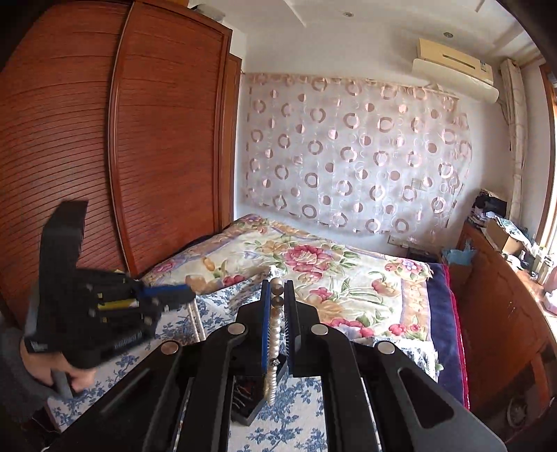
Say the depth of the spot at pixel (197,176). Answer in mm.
The spot at pixel (197,176) sits about 1192 millimetres away.
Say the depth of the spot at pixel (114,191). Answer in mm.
The spot at pixel (114,191) sits about 707 millimetres away.
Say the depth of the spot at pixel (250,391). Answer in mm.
The spot at pixel (250,391) sits about 269 millimetres away.
